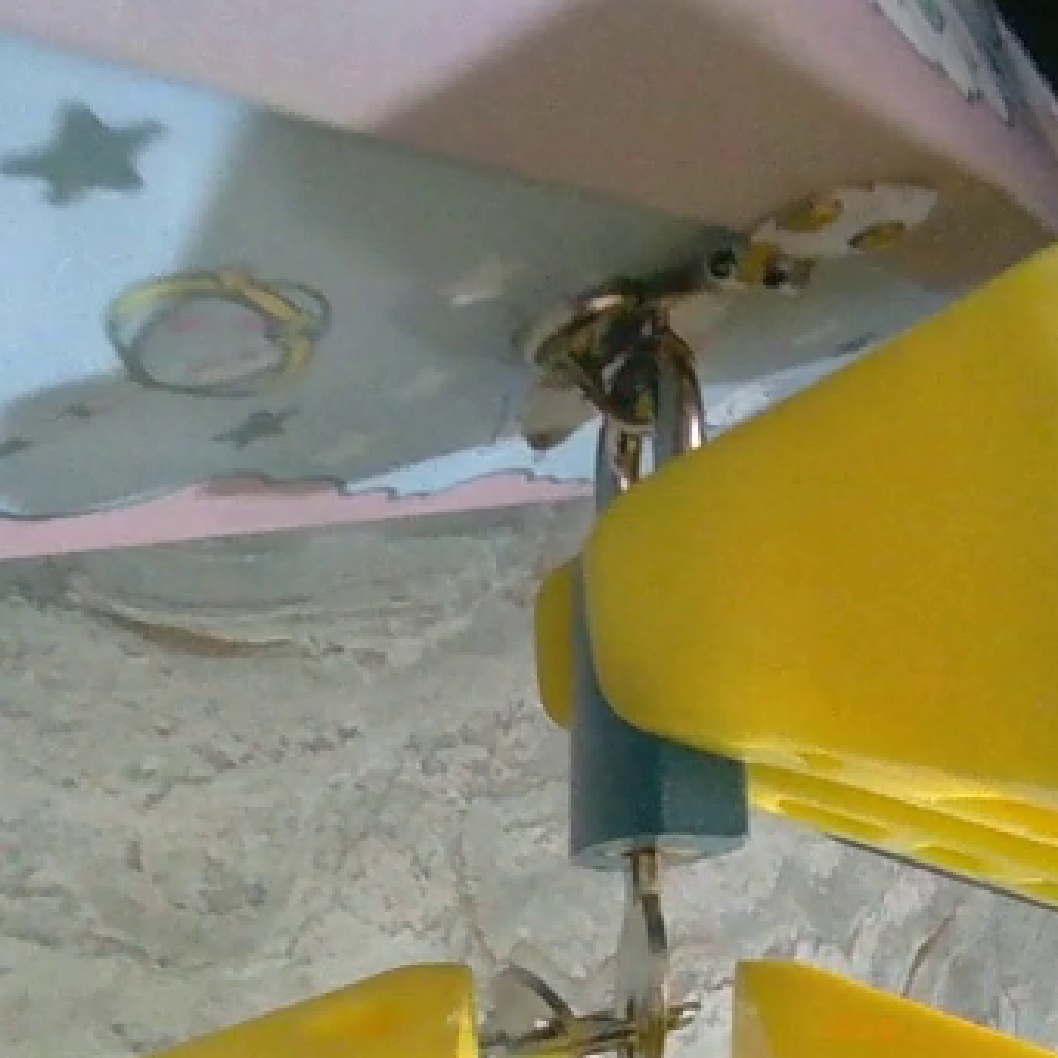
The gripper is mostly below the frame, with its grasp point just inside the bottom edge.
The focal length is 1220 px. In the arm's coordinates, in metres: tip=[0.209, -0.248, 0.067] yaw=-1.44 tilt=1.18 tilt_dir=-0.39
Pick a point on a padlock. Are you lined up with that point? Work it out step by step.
Padlock: pixel (653, 777)
Where the gripper would land if it went straight down: (589, 1022)
Error right in the image ≈ -0.011 m, after correcting for the viewing angle (in raw pixels, the point is right of the landing spot)
Error up in the image ≈ 0.014 m
Image right, in the arm's axes = (cos(yaw), sin(yaw)) = (cos(-1.44), sin(-1.44)) = (0.130, -0.991)
Image up, in the arm's axes = (-sin(yaw), cos(yaw)) = (0.991, 0.130)
Move = error right × image right + error up × image up = -0.011 × (0.130, -0.991) + 0.014 × (0.991, 0.130) = (0.012, 0.013) m
Target = tip + move = (0.209, -0.248) + (0.012, 0.013) = (0.221, -0.235) m
Length of the move = √(0.012² + 0.013²) = 0.018 m
Lined up (within 0.02 m)? 0.018 < 0.02, so yes
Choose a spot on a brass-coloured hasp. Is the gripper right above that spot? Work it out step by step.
Brass-coloured hasp: pixel (587, 336)
Where the gripper would land if it went straight down: (589, 1022)
Error right in the image ≈ -0.017 m
Error up in the image ≈ 0.049 m
Image right, in the arm's axes = (cos(yaw), sin(yaw)) = (cos(-1.44), sin(-1.44)) = (0.130, -0.991)
Image up, in the arm's axes = (-sin(yaw), cos(yaw)) = (0.991, 0.130)
Move = error right × image right + error up × image up = -0.017 × (0.130, -0.991) + 0.049 × (0.991, 0.130) = (0.046, 0.023) m
Target = tip + move = (0.209, -0.248) + (0.046, 0.023) = (0.255, -0.225) m
Length of the move = √(0.046² + 0.023²) = 0.051 m
Lined up (within 0.02 m)? 0.051 ≥ 0.02, so no
